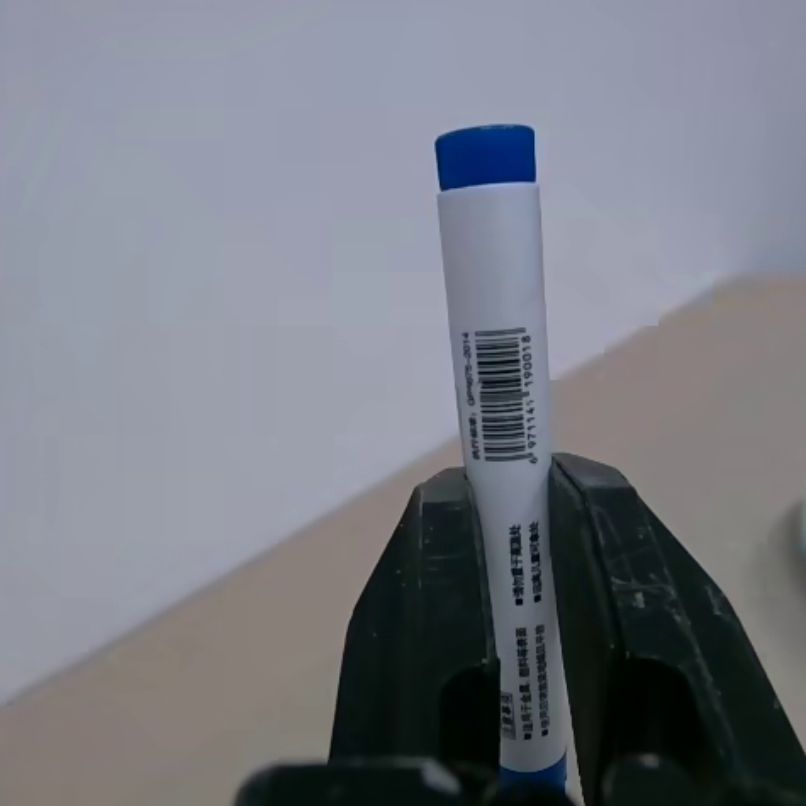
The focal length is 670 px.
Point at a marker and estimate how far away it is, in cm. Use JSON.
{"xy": [487, 199], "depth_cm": 8.0}
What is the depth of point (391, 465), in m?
0.621
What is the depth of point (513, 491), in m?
0.089
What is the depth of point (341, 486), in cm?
59.8
